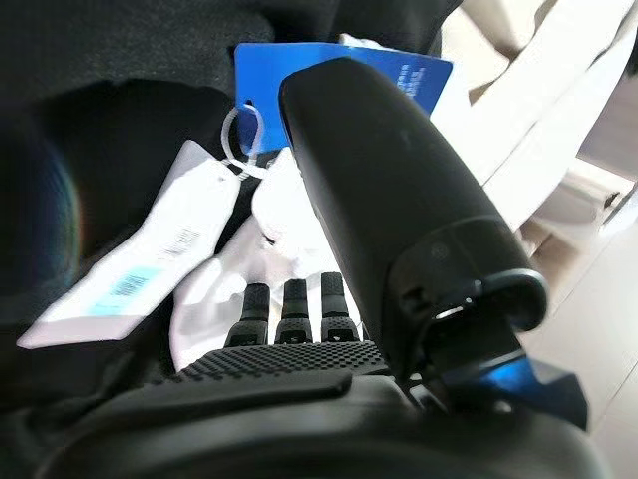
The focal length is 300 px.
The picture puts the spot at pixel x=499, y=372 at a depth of 4.3 centimeters.
